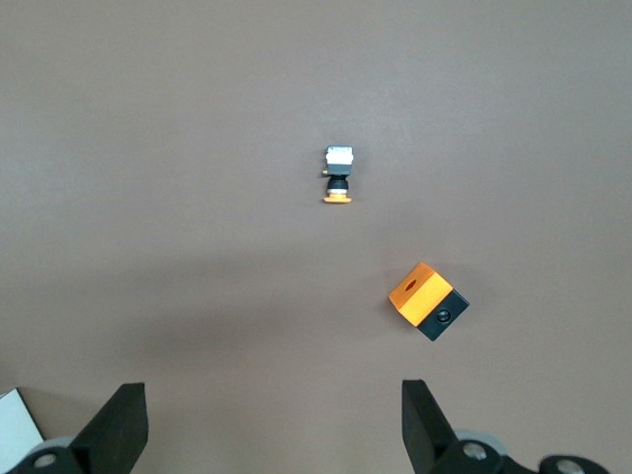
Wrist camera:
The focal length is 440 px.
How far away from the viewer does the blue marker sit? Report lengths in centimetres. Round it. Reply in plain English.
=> I can't tell, because I don't see any blue marker.
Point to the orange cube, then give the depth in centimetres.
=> (427, 301), 57 centimeters
